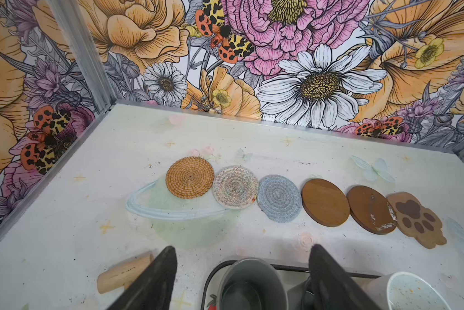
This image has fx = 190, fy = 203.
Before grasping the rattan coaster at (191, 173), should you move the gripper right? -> nope
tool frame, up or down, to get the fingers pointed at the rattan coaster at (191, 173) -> down
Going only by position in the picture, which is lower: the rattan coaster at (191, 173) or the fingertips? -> the fingertips
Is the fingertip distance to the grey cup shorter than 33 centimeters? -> yep
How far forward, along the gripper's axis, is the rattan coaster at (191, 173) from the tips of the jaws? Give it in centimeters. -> ~30.7 centimeters
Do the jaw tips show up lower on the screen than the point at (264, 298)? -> nope
